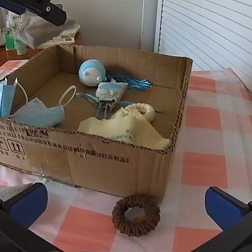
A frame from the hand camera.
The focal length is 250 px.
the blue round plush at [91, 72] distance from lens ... 39 centimeters.
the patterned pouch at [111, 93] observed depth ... 36 centimeters.
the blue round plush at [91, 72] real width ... 5 centimeters.
